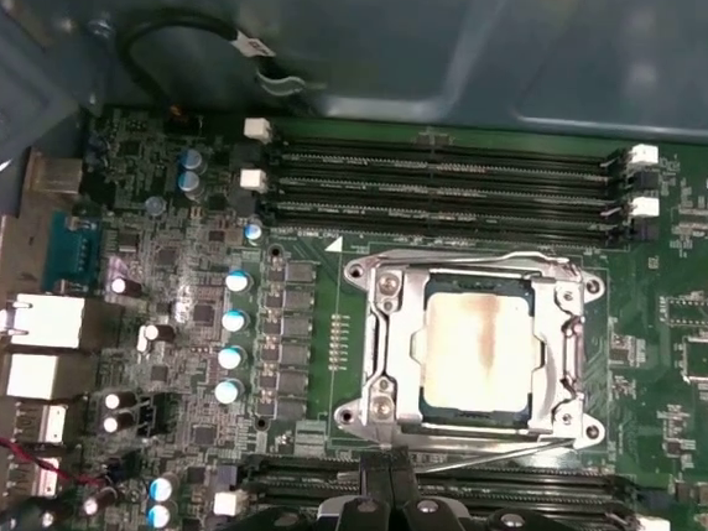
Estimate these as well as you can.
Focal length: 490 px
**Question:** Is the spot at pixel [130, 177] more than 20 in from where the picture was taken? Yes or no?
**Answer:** no

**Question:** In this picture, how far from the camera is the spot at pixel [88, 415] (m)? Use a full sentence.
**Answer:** From the viewpoint of this photo, the spot at pixel [88, 415] is 0.182 m away.

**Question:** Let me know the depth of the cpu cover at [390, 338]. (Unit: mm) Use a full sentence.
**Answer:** The cpu cover at [390, 338] sits 183 mm from the camera.

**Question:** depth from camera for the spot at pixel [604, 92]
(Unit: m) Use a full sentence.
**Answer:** Looking through the camera, the spot at pixel [604, 92] is about 0.174 m away.

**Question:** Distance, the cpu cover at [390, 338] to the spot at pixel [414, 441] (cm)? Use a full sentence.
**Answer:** The cpu cover at [390, 338] and the spot at pixel [414, 441] are 4.0 cm apart.

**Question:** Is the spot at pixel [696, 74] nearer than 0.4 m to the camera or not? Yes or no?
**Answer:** yes

